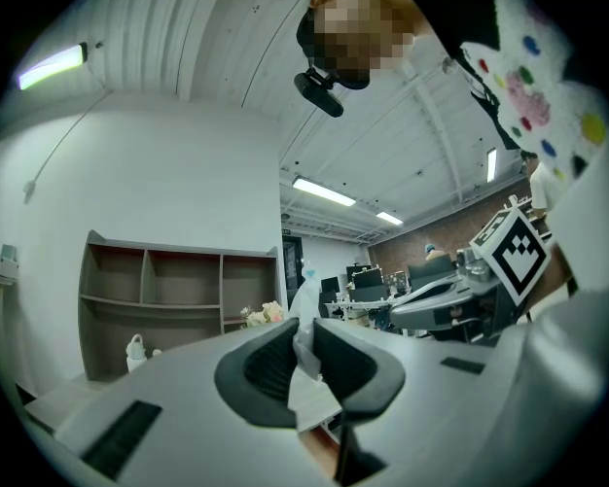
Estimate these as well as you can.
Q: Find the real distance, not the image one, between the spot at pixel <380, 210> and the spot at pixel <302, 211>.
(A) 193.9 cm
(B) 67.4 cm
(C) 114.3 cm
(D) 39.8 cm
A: A
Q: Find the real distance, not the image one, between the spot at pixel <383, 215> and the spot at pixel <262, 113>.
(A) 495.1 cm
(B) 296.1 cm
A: B
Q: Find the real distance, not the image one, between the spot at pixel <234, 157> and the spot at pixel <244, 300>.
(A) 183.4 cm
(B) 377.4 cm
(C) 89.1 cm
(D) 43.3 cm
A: C
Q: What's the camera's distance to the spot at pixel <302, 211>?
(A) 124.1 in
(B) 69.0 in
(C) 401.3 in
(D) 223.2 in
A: A
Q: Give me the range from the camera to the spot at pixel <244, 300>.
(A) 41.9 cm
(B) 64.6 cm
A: B
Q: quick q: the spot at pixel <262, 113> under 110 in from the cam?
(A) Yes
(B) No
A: A
